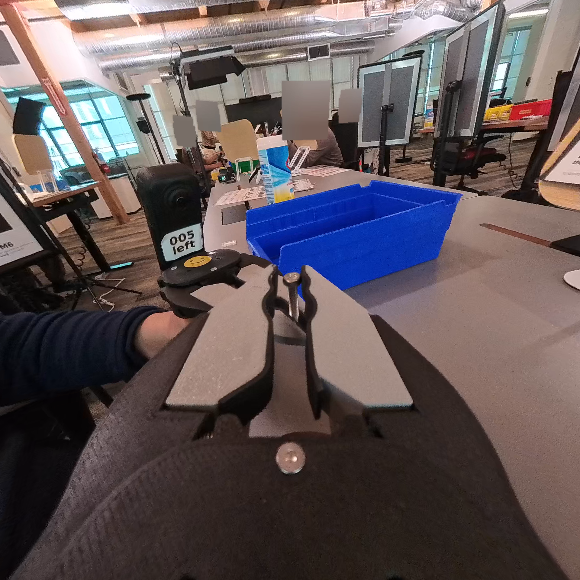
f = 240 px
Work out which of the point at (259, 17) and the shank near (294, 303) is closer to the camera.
The shank near (294, 303)
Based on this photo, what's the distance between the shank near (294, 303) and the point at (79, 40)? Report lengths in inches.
Approx. 265.0 in
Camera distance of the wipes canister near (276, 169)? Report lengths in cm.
Approx. 67.1 cm
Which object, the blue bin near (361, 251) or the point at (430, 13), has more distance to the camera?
The point at (430, 13)
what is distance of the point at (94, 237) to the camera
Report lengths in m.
Approx. 4.093 m
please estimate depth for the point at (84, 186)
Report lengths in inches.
Approx. 80.6 in
